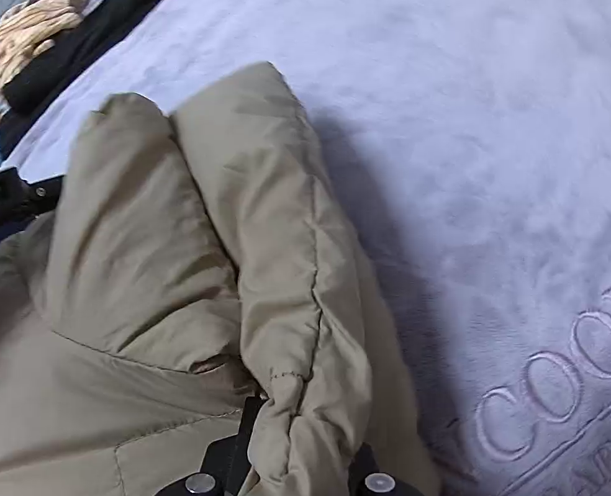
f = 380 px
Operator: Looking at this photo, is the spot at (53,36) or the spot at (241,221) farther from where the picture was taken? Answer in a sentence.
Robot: Measured from the camera, the farther of the spot at (53,36) and the spot at (241,221) is the spot at (53,36).
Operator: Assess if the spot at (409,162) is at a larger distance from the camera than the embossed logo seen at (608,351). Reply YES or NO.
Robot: YES
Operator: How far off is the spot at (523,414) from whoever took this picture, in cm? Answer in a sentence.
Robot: The spot at (523,414) is at a depth of 12.8 cm.
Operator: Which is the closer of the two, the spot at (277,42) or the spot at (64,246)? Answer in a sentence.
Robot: Measured from the camera, the closer of the spot at (277,42) and the spot at (64,246) is the spot at (64,246).
